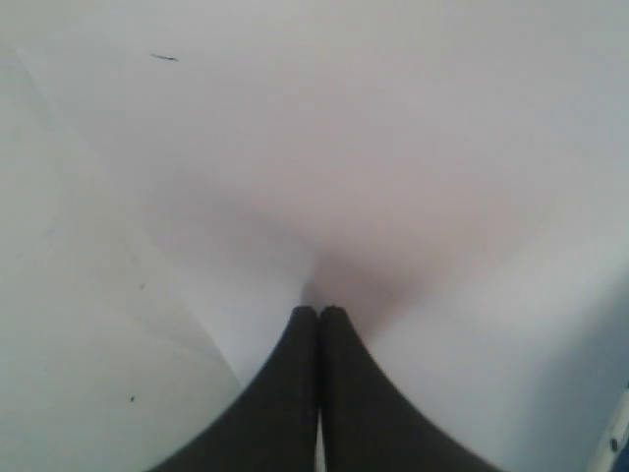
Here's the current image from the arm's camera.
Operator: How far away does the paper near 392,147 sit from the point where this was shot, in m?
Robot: 0.148 m
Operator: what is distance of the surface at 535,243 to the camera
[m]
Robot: 0.147 m
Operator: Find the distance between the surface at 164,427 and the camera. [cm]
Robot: 11.4 cm
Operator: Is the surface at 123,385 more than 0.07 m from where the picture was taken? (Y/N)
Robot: Y
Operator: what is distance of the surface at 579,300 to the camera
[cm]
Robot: 14.3 cm
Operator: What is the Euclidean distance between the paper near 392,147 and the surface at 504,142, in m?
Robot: 0.038 m
